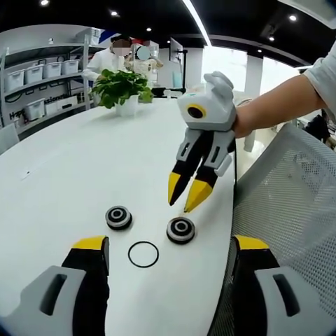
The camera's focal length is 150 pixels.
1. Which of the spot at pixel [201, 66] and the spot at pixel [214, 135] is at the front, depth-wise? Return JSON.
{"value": "spot at pixel [214, 135]"}
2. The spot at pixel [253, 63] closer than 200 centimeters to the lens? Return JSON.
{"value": false}
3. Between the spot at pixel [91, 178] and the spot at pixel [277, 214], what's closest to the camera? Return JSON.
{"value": "spot at pixel [277, 214]"}
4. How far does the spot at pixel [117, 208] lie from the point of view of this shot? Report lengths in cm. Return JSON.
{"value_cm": 23.4}
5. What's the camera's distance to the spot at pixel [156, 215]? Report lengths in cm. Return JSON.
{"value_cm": 24.7}
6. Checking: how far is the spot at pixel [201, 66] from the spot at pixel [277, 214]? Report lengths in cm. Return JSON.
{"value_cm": 588.1}
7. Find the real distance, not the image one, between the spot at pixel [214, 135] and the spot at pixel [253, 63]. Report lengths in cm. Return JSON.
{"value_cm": 594.4}
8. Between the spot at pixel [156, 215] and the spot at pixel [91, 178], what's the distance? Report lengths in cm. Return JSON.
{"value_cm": 19.5}
